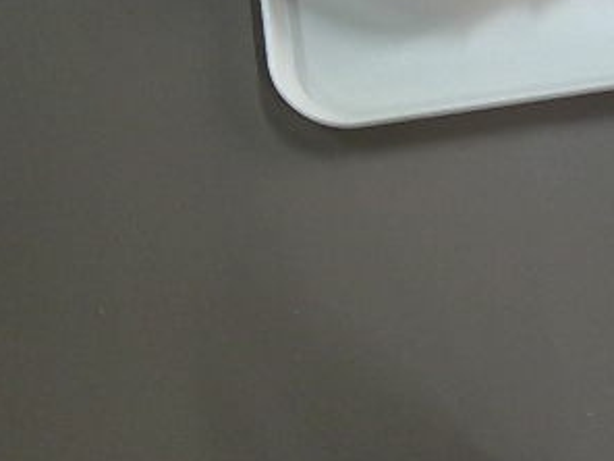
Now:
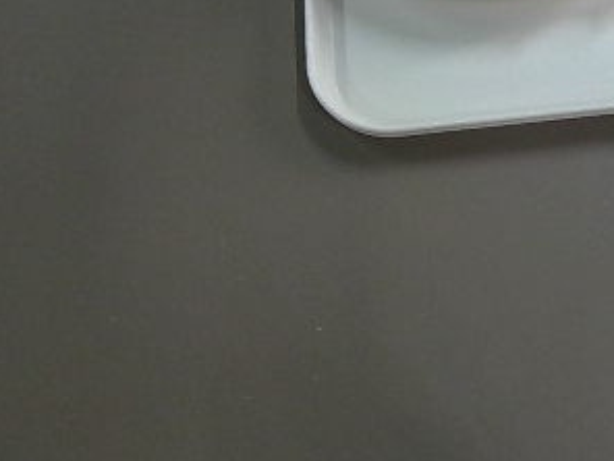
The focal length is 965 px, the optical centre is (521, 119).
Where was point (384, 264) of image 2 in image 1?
[353, 249]
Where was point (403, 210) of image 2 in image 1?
[368, 197]
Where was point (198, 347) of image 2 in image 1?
[184, 336]
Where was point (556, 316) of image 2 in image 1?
[514, 288]
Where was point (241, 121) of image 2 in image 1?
[207, 118]
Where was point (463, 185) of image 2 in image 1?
[422, 171]
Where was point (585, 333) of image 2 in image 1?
[541, 302]
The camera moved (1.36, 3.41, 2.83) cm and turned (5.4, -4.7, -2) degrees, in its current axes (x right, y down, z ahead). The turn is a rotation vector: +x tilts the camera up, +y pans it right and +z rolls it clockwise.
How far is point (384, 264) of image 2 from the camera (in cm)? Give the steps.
Same point in image 1: (353, 249)
Lens distortion: small
With the camera's turn undone = (353, 249) rotated by (-5.4, 4.7, 2) degrees = (425, 336)
Shift in y = 336 - 264 = 72 px
Pixels from centre = 336 - 119 = 217 px
Depth = (focal length * move down - pixels from centre * move ahead) / shift = (965 * 3.41 - 217 * 2.83) / 72 = (3290.65 - 614.11) / 72 = 2676.54 / 72 = 37.2 cm
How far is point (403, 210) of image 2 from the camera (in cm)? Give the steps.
Same point in image 1: (368, 197)
Lens distortion: small
With the camera's turn undone = (368, 197) rotated by (-5.4, 4.7, 2) degrees = (443, 284)
Shift in y = 284 - 210 = 74 px
Pixels from centre = 284 - 119 = 165 px
Depth = (focal length * move down - pixels from centre * move ahead) / shift = (965 * 3.41 - 165 * 2.83) / 74 = (3290.65 - 466.95) / 74 = 2823.7 / 74 = 38.2 cm
